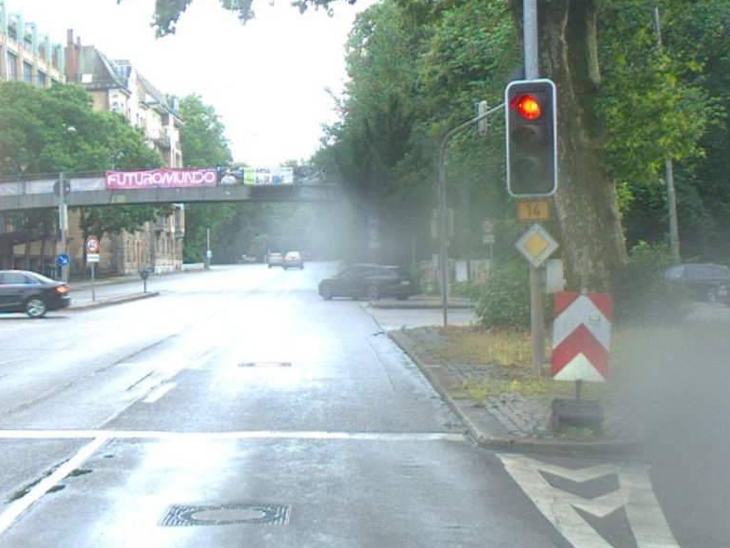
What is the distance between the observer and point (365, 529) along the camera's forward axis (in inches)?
351

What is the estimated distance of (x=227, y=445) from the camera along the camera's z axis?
13.0m

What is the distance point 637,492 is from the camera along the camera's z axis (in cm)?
1086

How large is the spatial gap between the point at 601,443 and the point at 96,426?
471cm

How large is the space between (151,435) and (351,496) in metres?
3.93

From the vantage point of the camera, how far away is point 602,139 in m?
32.1

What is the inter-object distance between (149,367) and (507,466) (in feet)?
40.2

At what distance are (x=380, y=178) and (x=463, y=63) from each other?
7.56 meters

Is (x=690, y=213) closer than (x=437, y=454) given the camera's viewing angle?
No

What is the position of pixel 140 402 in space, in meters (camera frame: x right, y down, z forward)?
(-2.48, 1.34, 16.70)

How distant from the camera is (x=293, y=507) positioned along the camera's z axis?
9558 millimetres

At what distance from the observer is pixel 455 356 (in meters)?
22.6

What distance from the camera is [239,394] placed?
1796 centimetres

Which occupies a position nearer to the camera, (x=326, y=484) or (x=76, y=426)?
(x=326, y=484)

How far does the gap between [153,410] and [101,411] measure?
54cm

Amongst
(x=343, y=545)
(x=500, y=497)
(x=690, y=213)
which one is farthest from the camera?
(x=690, y=213)

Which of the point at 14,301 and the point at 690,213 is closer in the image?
the point at 14,301

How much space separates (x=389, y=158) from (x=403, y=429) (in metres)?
59.1

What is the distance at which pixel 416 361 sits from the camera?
23441 millimetres

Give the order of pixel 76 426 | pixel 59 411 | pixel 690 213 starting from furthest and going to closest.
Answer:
pixel 690 213
pixel 59 411
pixel 76 426

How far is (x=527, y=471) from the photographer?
11582 mm

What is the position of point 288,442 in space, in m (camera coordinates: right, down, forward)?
(-0.67, 1.40, 13.24)

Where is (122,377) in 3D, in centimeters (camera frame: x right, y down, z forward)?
(-340, 138, 2117)
